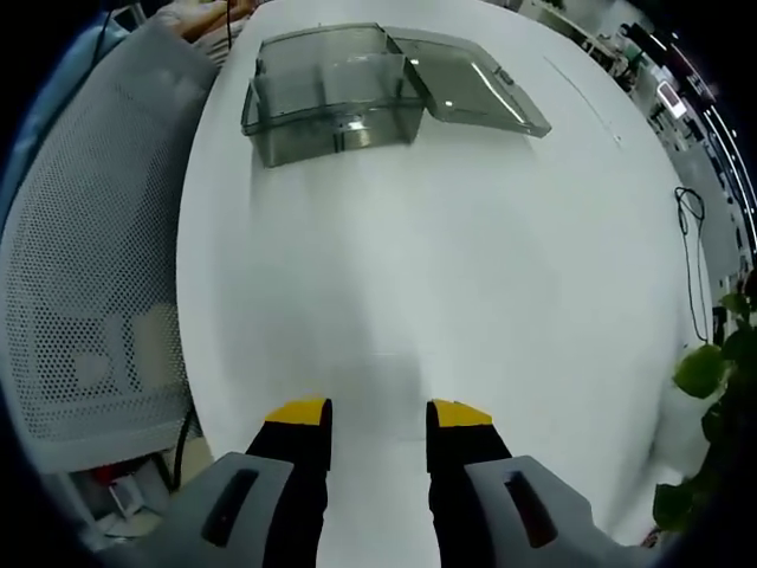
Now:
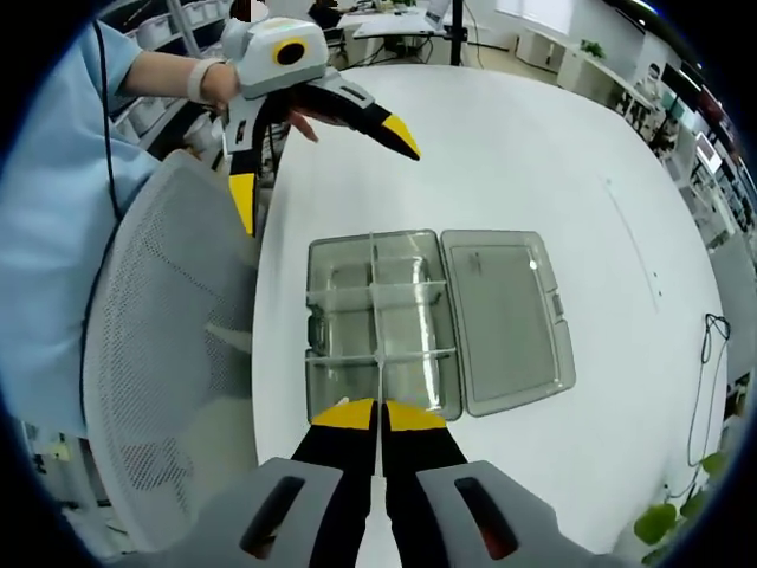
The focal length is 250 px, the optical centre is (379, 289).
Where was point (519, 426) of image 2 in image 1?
[509, 175]
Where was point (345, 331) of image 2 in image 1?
[291, 101]
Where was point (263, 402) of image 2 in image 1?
[191, 188]
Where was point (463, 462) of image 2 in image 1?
on the gripper
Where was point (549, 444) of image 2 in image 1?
[553, 208]
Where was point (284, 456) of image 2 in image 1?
[206, 243]
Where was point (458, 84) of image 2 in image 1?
out of view
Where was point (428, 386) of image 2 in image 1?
hidden
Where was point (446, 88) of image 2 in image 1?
out of view
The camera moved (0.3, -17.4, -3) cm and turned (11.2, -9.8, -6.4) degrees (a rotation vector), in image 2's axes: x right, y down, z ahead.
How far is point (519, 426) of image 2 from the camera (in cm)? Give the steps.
Match in image 1: (509, 175)
Lens distortion: too large to triangulate
Depth ≈ 18.4 cm
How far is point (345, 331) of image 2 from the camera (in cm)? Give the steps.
Match in image 1: (291, 101)
Lens distortion: too large to triangulate
Depth ≈ 23.1 cm
